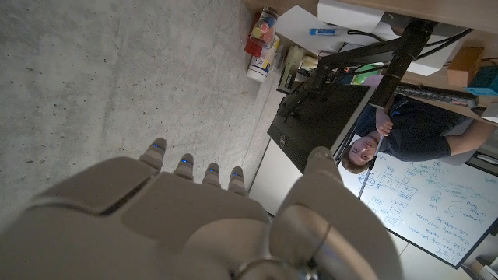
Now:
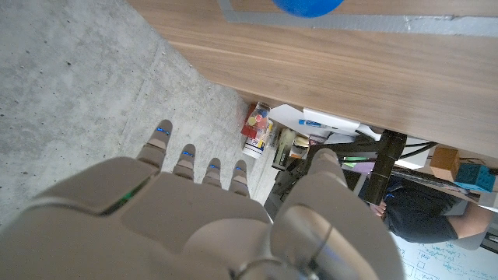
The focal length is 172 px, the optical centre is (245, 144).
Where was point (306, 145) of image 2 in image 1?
[315, 65]
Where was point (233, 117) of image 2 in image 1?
[236, 30]
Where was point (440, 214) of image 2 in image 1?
[440, 134]
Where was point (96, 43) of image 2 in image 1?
out of view
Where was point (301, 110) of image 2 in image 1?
[314, 10]
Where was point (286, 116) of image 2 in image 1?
[296, 27]
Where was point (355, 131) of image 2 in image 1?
[372, 36]
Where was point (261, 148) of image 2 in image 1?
[266, 70]
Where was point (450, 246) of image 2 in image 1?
[437, 165]
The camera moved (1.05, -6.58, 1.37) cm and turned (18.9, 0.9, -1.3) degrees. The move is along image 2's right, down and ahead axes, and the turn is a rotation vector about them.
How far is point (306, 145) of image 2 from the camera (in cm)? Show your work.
Match in image 1: (315, 65)
Lens distortion: small, but non-square pixels can throw off triangulation
Estimated depth ≈ 101.6 cm
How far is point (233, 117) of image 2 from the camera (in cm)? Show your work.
Match in image 1: (236, 30)
Lens distortion: small, but non-square pixels can throw off triangulation
Estimated depth ≈ 77.9 cm
